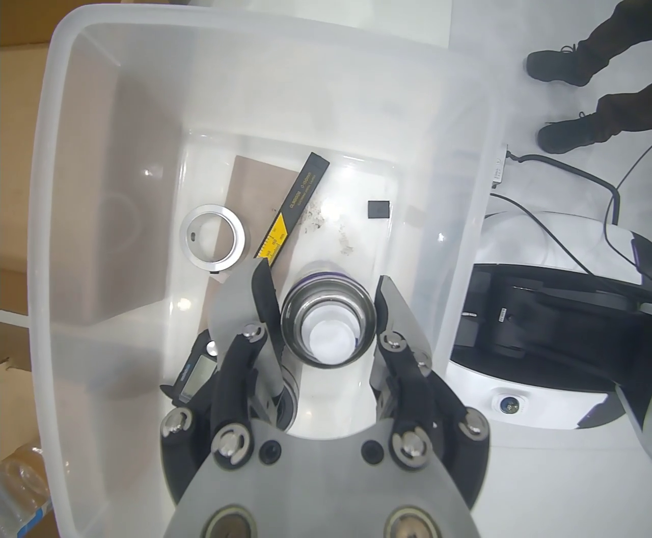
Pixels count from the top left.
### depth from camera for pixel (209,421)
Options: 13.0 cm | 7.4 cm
7.4 cm

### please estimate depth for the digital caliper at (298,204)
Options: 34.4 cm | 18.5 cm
18.5 cm

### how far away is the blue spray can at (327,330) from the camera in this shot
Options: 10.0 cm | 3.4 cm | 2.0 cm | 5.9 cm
10.0 cm

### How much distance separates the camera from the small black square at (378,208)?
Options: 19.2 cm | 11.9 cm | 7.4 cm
19.2 cm

